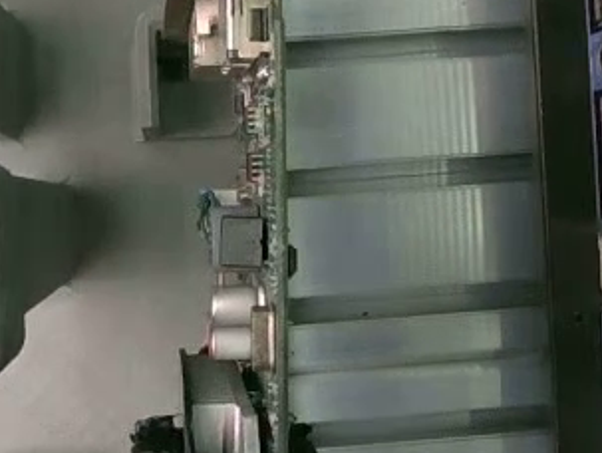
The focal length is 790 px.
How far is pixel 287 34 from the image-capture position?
24.3cm

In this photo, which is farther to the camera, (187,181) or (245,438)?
(187,181)

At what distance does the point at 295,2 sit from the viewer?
243 mm

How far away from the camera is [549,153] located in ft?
0.787

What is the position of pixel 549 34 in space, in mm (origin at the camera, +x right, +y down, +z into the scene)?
(70, -55, 237)

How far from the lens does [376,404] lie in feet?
0.827

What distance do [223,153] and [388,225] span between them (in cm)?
5.6

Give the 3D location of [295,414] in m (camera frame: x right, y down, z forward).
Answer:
(-0.002, 0.059, 0.249)

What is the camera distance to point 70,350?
232 mm

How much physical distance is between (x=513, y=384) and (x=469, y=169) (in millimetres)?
69

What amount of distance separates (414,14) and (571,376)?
11.8 cm

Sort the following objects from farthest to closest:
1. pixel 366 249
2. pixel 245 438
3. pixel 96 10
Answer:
pixel 366 249, pixel 96 10, pixel 245 438

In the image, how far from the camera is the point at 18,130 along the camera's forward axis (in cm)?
22.2

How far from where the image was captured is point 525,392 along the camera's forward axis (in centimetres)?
25.8

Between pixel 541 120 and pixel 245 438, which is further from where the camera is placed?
pixel 541 120

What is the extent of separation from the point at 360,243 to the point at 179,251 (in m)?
0.056

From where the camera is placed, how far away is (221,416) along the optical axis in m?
0.132

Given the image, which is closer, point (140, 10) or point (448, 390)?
point (140, 10)

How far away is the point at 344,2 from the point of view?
0.245m

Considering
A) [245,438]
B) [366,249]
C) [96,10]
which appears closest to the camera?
[245,438]

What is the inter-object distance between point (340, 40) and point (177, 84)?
0.186 feet

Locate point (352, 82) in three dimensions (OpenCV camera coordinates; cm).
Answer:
(1.5, -4.4, 24.6)
